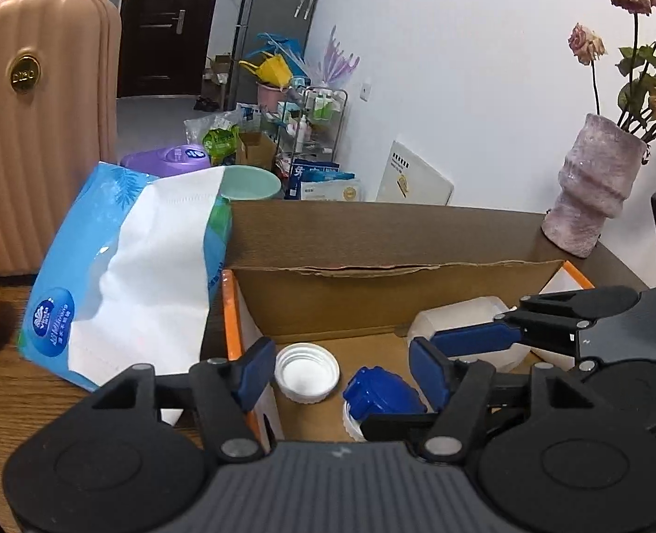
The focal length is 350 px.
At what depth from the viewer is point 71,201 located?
20.0 cm

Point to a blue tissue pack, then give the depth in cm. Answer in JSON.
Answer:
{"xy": [126, 276], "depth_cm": 15.9}

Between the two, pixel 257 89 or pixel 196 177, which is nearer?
pixel 196 177

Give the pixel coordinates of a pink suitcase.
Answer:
(33, 112)

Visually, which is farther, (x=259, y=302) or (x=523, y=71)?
(x=523, y=71)

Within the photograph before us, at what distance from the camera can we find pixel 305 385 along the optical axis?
205 mm

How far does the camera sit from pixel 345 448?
0.059 meters

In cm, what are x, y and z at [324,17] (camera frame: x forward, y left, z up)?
(200.5, 4.2, 175.6)

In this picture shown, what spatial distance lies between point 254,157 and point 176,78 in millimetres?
2624

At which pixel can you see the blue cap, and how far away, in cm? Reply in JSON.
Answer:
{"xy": [382, 397], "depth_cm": 18.7}

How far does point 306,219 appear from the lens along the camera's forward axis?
0.394 meters

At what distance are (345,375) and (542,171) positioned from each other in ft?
2.750

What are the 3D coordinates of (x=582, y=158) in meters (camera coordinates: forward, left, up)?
(0.430, -0.408, 0.174)

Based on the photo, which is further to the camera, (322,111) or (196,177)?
(322,111)

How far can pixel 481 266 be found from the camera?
0.258m

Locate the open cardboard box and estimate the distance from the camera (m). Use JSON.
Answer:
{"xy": [391, 248], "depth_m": 0.383}

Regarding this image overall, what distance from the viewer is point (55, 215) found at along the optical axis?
0.199m

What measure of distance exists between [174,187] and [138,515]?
15.9 centimetres

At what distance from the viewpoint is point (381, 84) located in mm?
1451

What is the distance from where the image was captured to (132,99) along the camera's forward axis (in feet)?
11.322

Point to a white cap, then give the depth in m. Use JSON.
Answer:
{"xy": [306, 371], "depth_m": 0.212}

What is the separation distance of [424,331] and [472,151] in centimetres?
95.4
